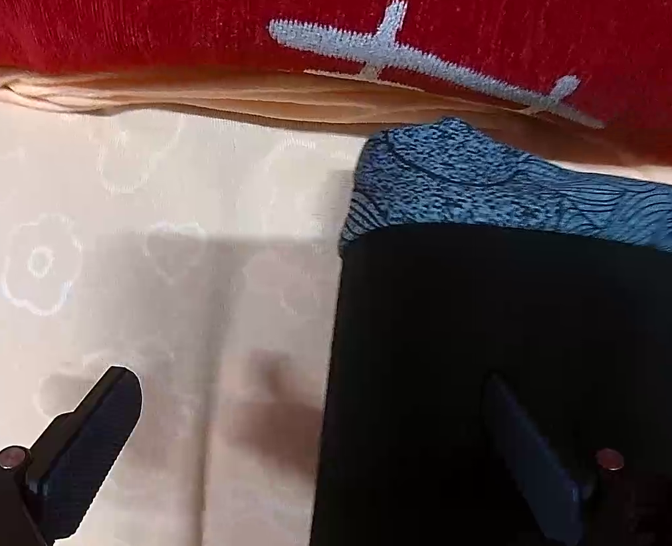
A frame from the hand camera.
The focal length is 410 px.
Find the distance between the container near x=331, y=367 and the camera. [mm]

no container in this image

Find the depth of the blue patterned waistband near x=537, y=191. [mm]

144 millimeters

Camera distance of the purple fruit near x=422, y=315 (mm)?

can't see any purple fruit

